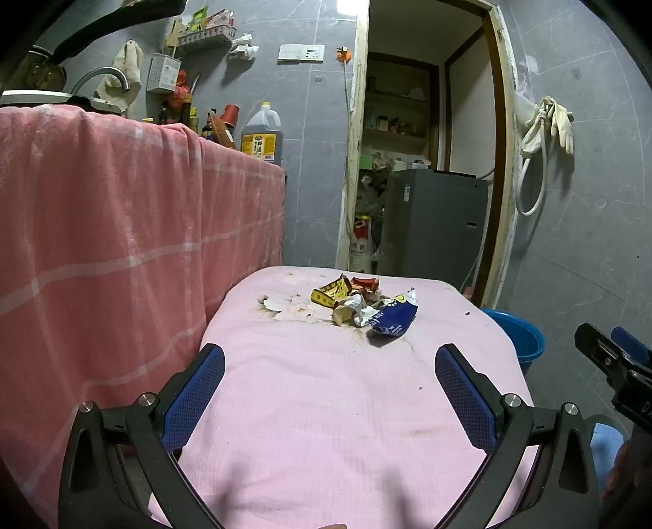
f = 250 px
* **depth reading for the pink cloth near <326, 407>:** 20 cm
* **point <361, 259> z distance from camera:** 186 cm
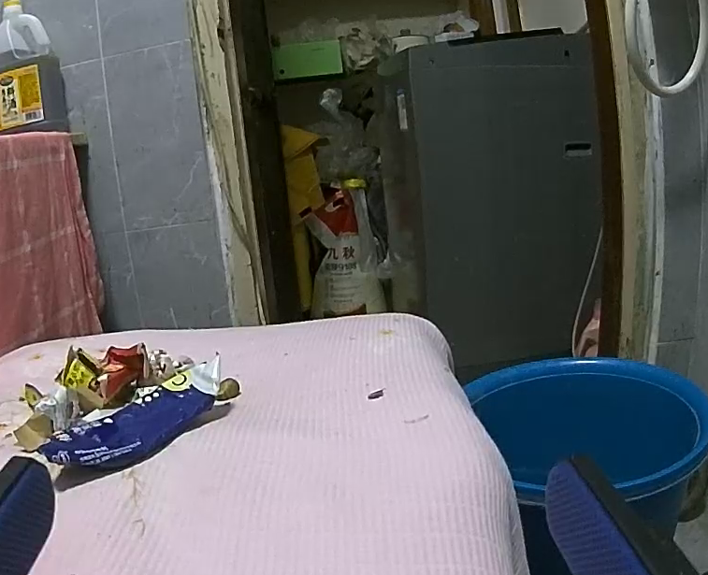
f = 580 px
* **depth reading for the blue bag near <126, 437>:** 32 cm
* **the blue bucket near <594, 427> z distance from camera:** 60 cm
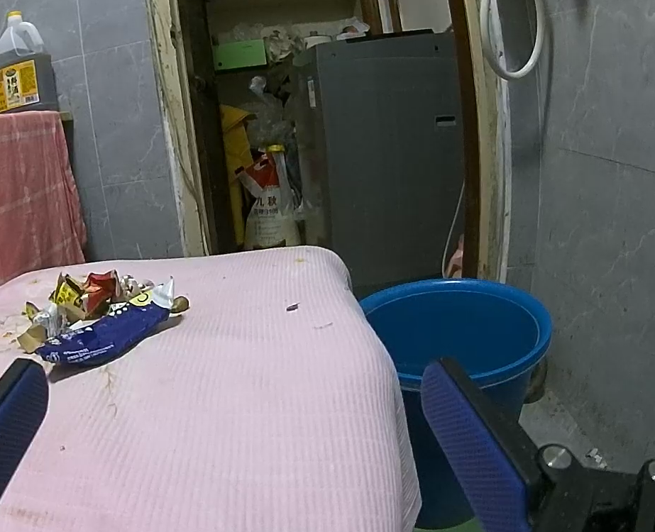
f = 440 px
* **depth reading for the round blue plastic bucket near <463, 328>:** 64 cm
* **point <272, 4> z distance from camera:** 187 cm
